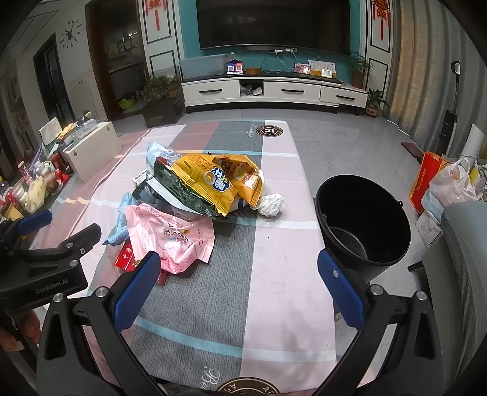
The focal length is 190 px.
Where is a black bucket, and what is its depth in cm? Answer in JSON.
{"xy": [363, 219], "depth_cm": 39.9}
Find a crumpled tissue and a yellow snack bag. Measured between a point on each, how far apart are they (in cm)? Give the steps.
Crumpled tissue: at (270, 205), depth ≈ 30.1 cm
Yellow snack bag: at (213, 180), depth ≈ 25.4 cm
Gap across the image ≈ 9.2 cm
Depth gap = 30.1 - 25.4 = 4.7 cm
Straight-line distance = √(gap across the image² + depth gap²) = √(9.2² + 4.7²) = 10.3 cm
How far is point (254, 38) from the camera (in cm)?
144.5
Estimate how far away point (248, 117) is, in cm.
170.1
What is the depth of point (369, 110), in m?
1.75
